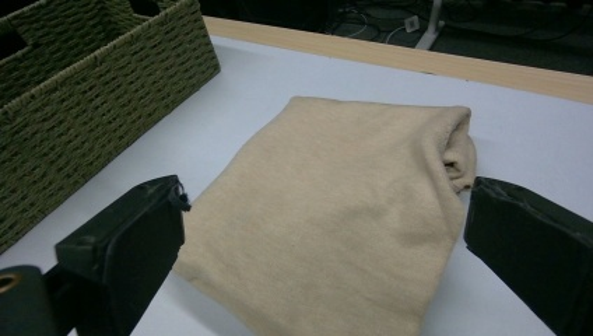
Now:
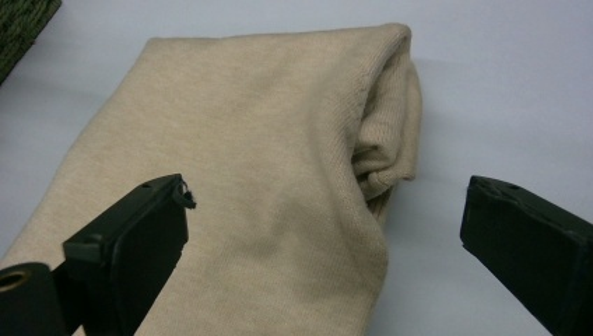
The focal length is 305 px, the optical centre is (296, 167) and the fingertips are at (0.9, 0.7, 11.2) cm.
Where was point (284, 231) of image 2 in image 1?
[393, 202]
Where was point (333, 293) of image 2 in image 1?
[425, 240]
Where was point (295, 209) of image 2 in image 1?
[402, 190]
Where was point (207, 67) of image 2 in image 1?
[339, 115]
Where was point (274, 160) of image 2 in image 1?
[386, 166]
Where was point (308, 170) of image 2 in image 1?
[411, 170]
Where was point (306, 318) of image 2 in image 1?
[404, 257]
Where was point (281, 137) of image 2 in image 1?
[390, 155]
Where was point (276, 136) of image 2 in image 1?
[386, 155]
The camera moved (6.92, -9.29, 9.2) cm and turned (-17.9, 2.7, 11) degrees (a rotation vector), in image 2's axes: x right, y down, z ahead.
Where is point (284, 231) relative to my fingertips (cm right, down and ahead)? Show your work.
Same point in image 1: (393, 202)
Lens distortion: small
Without the rotation = (393, 202) rotated by (17.9, -2.7, -11) degrees = (375, 88)
Disparity in y = 88 - 231 = -143 px
Pixels from centre = 88 - 167 = -79 px
Depth = (focal length * move down - pixels from centre * move ahead) / disparity = (305 * (-9.29) - (-79) * 9.2) / (-143) = (-2833.45 - (-726.8)) / (-143) = -2106.65 / (-143) = 14.7 cm
Right of the camera = (x - centre x) * depth / focal length = (284 - 296) * 14.7 / 305 = -0.6 cm
Down from the camera = (y - centre y) * depth / focal length = (231 - 167) * 14.7 / 305 = 3.1 cm
Offset = (right, down, depth) - fingertips = (-0.6, 3.1, 14.7) - (0.9, 0.7, 11.2) = (-1.5, 2.4, 3.5) cm
Would closing now pinch that exact spot? no
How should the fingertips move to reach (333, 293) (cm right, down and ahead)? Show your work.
Same point in image 1: (425, 240)
Lens distortion: small
Without the rotation = (425, 240) rotated by (17.9, -2.7, -11) degrees = (409, 120)
Disparity in y = 120 - 293 = -173 px
Pixels from centre = 120 - 167 = -47 px
Depth = (focal length * move down - pixels from centre * move ahead) / disparity = (305 * (-9.29) - (-47) * 9.2) / (-173) = (-2833.45 - (-432.4)) / (-173) = -2401.05 / (-173) = 13.9 cm
Right of the camera = (x - centre x) * depth / focal length = (333 - 296) * 13.9 / 305 = 1.7 cm
Down from the camera = (y - centre y) * depth / focal length = (293 - 167) * 13.9 / 305 = 5.7 cm
Offset = (right, down, depth) - fingertips = (1.7, 5.7, 13.9) - (0.9, 0.7, 11.2) = (0.8, 5.0, 2.7) cm
Would closing now pinch that exact spot? no
